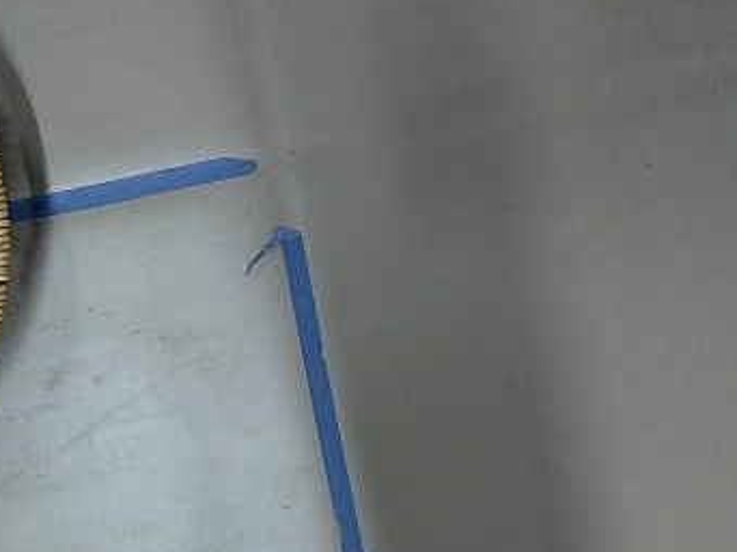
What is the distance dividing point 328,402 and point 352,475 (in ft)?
0.12

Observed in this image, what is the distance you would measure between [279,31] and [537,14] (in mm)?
111

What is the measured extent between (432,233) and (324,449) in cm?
10.9

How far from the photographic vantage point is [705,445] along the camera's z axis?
1.526 feet

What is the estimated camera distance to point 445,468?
0.46 m

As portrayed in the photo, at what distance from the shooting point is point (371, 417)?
0.45 m

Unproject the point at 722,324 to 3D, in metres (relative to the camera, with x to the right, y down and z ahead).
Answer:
(0.157, 0.022, 0.459)

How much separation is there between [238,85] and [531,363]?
0.587 feet

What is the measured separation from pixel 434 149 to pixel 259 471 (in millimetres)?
164

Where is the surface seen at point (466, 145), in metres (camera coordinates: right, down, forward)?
(0.042, -0.057, 0.442)

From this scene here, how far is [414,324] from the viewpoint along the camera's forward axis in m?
0.45

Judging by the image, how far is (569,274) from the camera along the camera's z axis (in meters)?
0.45

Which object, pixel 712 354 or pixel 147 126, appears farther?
pixel 712 354

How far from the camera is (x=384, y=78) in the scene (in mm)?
436

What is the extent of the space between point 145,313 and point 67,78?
0.11 m

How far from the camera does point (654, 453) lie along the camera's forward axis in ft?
1.52

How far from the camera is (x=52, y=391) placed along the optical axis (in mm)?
441

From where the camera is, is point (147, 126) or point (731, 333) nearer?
point (147, 126)

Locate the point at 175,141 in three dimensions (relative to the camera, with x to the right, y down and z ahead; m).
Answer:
(-0.084, -0.059, 0.432)

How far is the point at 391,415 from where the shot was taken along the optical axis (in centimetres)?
45.3
